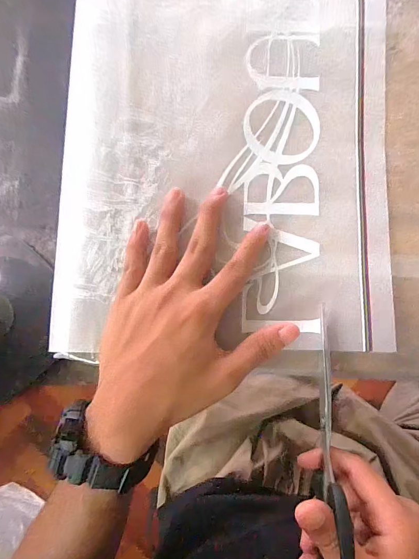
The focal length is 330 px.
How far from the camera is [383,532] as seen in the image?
0.529ft

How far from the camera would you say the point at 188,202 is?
0.27 metres

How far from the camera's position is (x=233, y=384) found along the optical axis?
0.22m

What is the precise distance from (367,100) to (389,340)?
0.19m

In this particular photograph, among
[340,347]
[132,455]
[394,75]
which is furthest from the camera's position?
[394,75]

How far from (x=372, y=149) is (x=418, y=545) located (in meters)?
0.28

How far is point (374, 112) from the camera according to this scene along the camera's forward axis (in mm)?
276

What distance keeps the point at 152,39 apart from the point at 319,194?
182mm

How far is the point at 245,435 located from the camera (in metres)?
0.41

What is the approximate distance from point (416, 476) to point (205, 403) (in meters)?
0.28

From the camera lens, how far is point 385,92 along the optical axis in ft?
0.92

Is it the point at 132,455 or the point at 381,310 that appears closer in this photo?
the point at 132,455

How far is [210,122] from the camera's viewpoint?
29.0 centimetres

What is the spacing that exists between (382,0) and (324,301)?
250 millimetres

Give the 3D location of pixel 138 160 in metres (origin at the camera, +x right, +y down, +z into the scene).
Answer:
(-0.050, -0.086, 0.286)

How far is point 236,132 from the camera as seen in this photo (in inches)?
11.19

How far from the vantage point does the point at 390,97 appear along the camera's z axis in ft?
0.91

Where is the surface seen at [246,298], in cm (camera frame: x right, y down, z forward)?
(3.0, 1.7, 25.0)

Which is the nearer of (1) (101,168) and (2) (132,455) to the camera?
(2) (132,455)

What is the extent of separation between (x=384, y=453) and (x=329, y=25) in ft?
1.37

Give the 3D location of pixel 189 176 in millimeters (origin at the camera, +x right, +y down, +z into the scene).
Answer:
(-12, -75, 281)

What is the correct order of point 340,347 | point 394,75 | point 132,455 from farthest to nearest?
point 394,75
point 340,347
point 132,455

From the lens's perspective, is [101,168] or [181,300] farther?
[101,168]
